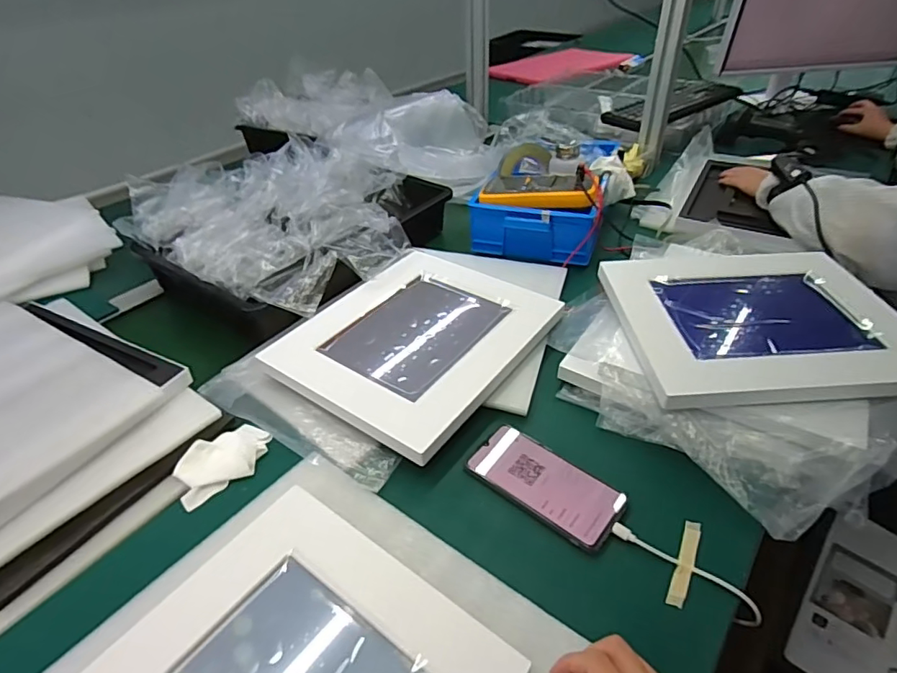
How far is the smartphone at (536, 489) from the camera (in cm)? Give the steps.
Edges: (478, 449), (612, 529)
Physical size across the line of sight ≈ 15.2 cm
Apparent size = √((612 − 478)² + (529 − 449)²) = 156 px
Focal length ≈ 530 px
Depth = focal length × physical size ÷ apparent size = 530 × 15.2 ÷ 156 = 51.6 cm
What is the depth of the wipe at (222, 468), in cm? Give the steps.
Edges: (183, 483), (268, 432)
Physical size across the line of sight ≈ 10.2 cm
Apparent size = √((268 − 183)² + (483 − 432)²) = 99 px
Depth = focal length × physical size ÷ apparent size = 530 × 10.2 ÷ 99 = 54.6 cm
